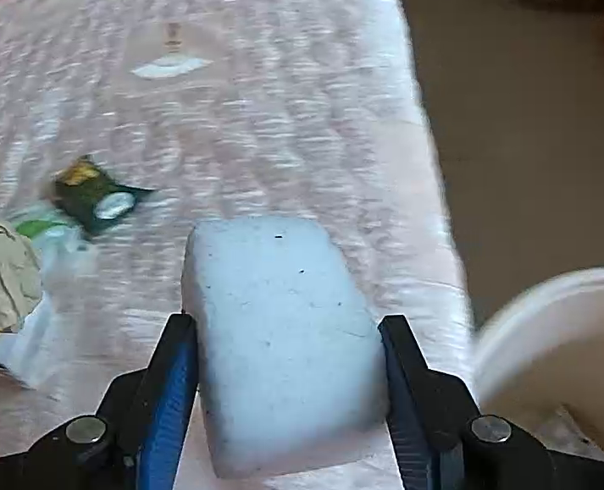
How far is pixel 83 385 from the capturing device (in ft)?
0.83

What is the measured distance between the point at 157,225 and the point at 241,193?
0.184ft

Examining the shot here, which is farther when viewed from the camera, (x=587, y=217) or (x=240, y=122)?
(x=587, y=217)

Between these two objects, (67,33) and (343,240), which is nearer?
(343,240)

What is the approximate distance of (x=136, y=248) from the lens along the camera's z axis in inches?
12.09

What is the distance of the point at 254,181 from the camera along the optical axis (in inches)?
12.95

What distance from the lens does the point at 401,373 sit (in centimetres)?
9.8

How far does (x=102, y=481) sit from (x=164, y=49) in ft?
1.46

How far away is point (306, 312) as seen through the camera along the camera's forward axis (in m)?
0.11

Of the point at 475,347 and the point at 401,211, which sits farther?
the point at 475,347

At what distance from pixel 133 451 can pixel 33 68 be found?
51.6cm

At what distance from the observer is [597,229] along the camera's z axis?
2.609 ft

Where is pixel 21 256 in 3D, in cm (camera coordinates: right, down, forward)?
(-9.0, 0.5, 15.1)

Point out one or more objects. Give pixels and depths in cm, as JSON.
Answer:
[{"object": "white foam block", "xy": [285, 344], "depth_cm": 10.5}]

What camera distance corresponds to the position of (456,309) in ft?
0.86

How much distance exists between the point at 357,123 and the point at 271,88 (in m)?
0.08

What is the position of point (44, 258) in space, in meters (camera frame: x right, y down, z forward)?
(-0.153, 0.010, 0.286)

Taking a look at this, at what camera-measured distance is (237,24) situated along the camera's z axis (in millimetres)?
457
